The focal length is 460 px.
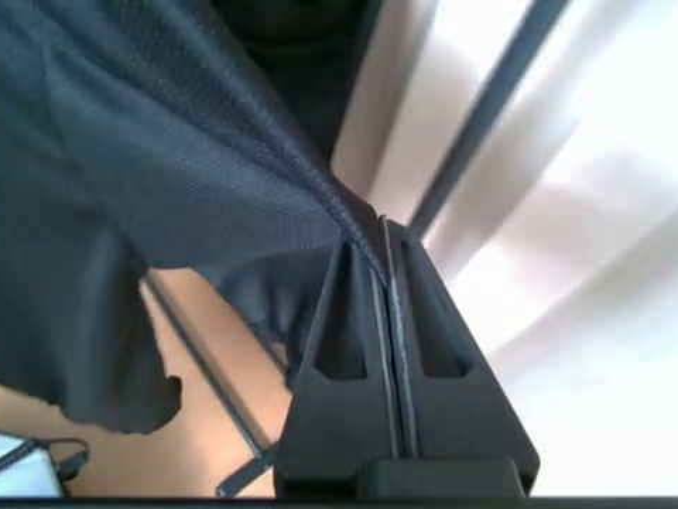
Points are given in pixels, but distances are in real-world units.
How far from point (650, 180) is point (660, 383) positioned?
221mm

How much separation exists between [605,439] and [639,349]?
0.15 meters

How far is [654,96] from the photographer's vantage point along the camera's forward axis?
1.351 ft

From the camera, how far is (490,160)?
23.29 inches

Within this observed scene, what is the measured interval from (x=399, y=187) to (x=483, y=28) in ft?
0.86

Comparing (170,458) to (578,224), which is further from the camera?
(170,458)

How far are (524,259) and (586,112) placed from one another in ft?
0.73

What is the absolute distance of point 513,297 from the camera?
678 mm

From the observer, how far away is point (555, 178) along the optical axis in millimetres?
531

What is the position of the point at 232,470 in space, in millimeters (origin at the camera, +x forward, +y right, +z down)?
(1059, -248, 502)

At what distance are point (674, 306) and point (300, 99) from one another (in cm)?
48.6

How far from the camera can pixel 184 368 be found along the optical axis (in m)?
1.15

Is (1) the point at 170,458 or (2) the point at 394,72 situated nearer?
(2) the point at 394,72

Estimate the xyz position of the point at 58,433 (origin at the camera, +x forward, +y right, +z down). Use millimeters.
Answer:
(998, -617, 394)

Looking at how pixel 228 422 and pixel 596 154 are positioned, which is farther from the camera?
pixel 228 422

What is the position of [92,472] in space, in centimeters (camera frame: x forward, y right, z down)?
(97.9, -53.2, 47.2)

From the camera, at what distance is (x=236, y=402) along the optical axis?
1.14 m

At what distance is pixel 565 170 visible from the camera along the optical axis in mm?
517

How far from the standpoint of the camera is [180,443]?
3.484 ft

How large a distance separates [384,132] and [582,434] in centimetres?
49.6

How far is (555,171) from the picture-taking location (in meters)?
0.53
